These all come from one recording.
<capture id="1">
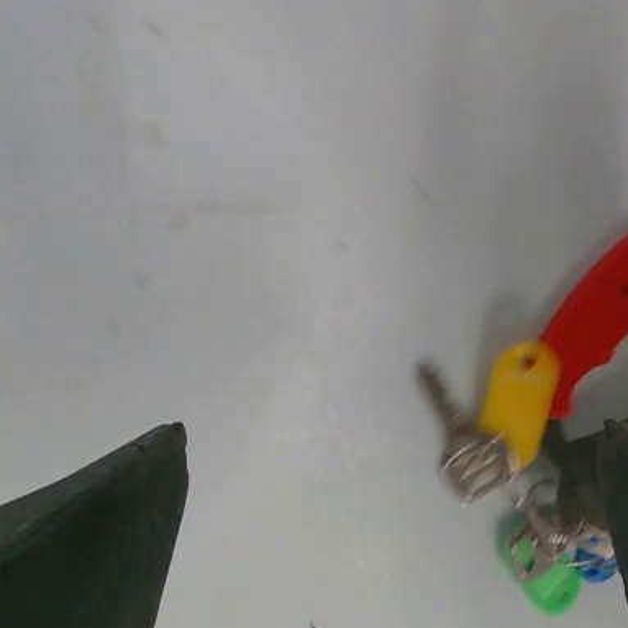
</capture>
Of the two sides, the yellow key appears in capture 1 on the right.
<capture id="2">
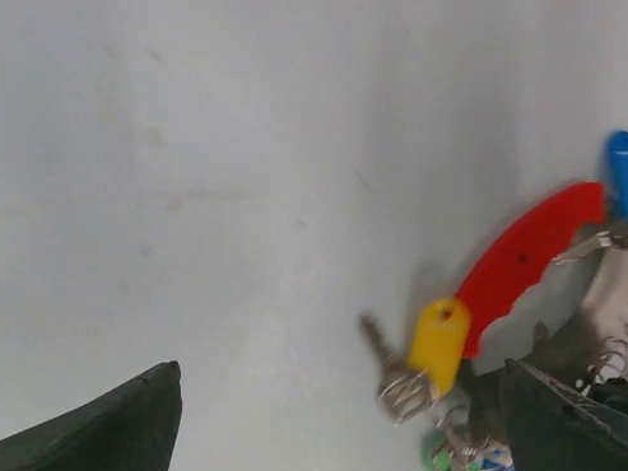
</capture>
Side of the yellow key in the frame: right.
